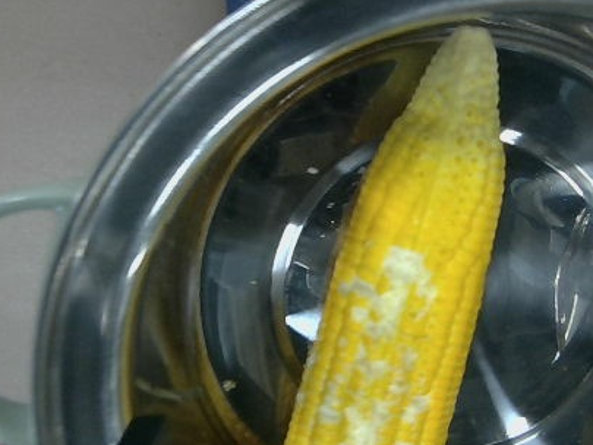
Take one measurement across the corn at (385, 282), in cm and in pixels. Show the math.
Real span ≈ 4.6 cm
Edges: (335, 269), (477, 308)
Span in the image = √((477 − 335)² + (308 − 269)²) = 147 px
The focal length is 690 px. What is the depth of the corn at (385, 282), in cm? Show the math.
Depth = focal length × real span ÷ span in the image = 690 × 4.6 ÷ 147 = 21.6 cm
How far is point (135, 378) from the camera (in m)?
0.19
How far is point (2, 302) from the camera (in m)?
0.30
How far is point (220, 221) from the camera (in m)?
0.24
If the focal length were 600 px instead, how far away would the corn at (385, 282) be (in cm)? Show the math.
Depth = focal length × real span ÷ span in the image = 600 × 4.6 ÷ 147 = 18.8 cm
